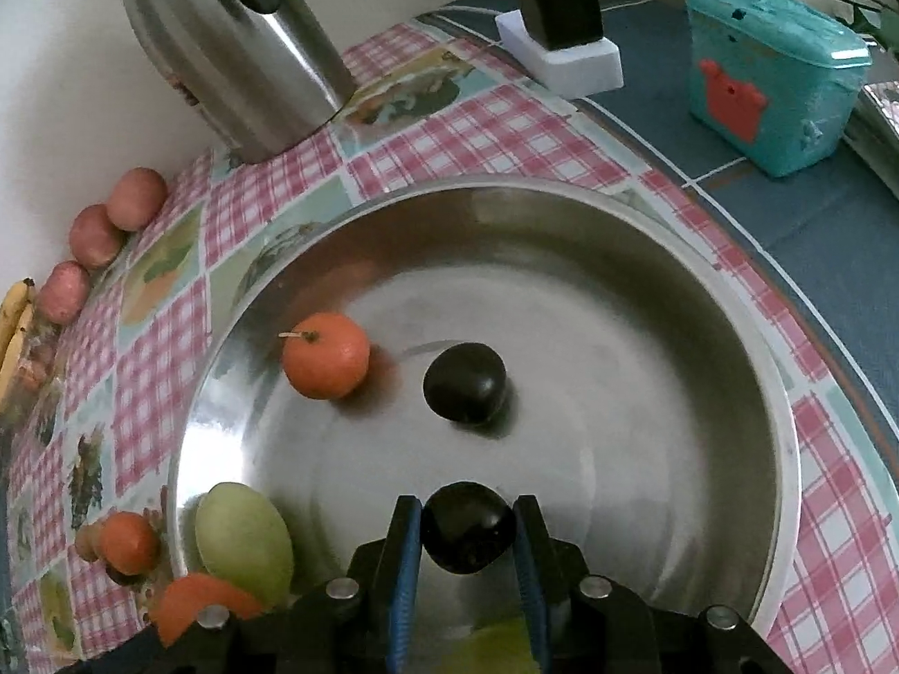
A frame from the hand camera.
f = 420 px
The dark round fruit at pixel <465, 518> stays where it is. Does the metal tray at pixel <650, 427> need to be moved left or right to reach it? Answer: Left.
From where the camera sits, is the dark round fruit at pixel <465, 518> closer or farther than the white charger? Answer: Closer.
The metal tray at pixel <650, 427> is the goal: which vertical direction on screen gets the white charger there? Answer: Down.
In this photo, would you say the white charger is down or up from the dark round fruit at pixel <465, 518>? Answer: Up.
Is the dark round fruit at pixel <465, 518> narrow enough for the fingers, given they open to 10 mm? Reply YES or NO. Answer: NO.
